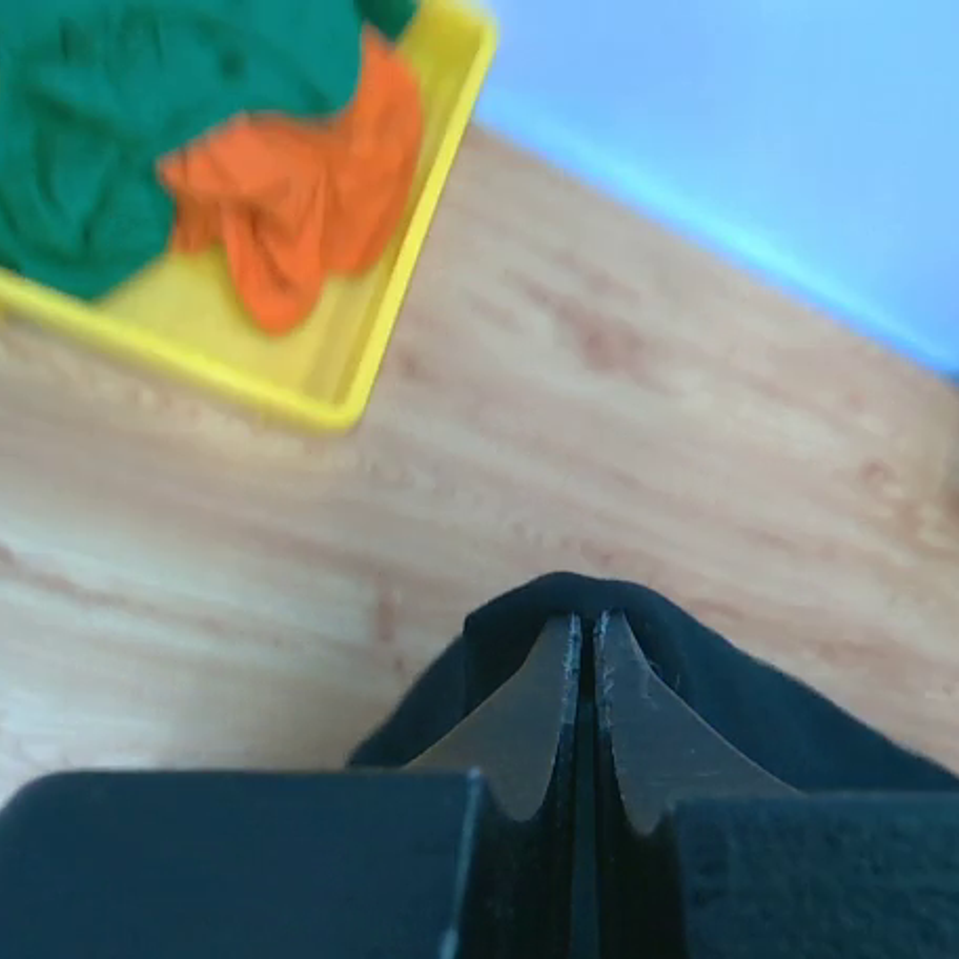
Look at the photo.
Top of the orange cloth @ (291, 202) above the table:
65 mm.
